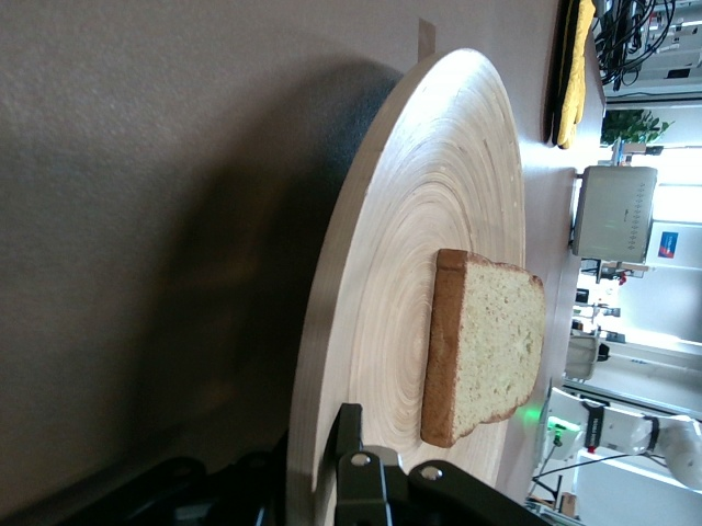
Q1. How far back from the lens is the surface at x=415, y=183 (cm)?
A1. Approximately 19.8 centimetres.

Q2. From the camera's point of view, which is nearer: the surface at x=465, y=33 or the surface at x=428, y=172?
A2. Going with the surface at x=428, y=172.

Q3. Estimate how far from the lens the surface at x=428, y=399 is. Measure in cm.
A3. About 24.7 centimetres.

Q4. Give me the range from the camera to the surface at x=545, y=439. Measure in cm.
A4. About 116.2 centimetres.

